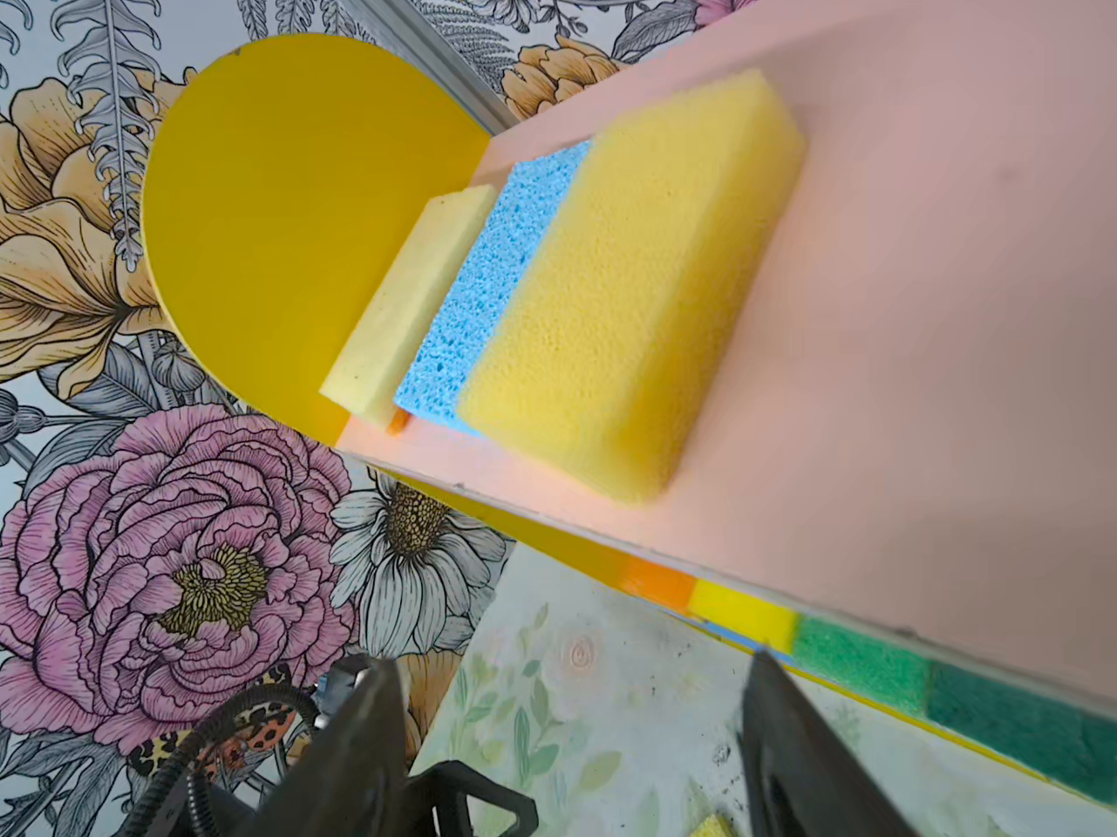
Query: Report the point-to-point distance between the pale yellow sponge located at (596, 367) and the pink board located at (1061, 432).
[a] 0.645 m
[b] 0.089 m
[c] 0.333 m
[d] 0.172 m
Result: [b]
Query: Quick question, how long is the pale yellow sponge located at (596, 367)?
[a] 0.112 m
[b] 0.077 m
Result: [a]
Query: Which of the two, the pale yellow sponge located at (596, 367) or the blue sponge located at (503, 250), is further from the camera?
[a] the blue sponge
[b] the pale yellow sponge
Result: [a]
